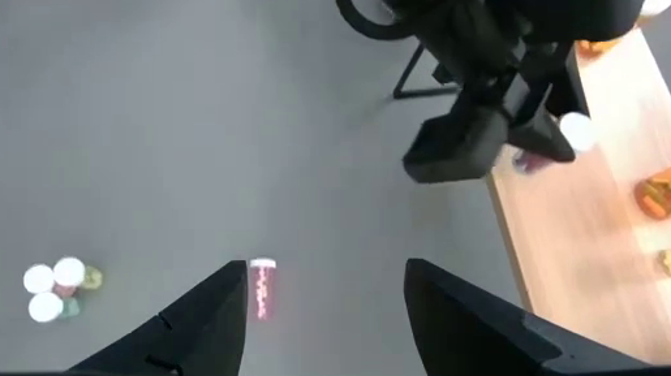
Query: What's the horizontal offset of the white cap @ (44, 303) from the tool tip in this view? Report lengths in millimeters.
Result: left by 239 millimeters
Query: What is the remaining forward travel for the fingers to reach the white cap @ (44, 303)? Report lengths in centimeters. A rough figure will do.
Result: 23 centimeters
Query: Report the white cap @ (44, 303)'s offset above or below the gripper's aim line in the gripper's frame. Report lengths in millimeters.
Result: down by 158 millimeters
